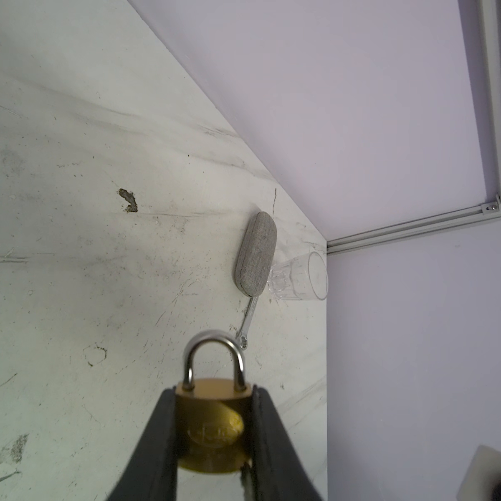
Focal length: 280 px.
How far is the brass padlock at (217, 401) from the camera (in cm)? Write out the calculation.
Physical size ≈ 2.2 cm
Endpoints: (176, 401), (250, 401)
Size in pixels = 250 - 176 = 74 px
Depth = focal length * physical size / size in pixels = 280 * 2.2 / 74 = 8.3 cm
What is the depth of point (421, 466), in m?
0.548
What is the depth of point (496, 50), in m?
0.386
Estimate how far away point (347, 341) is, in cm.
72.8
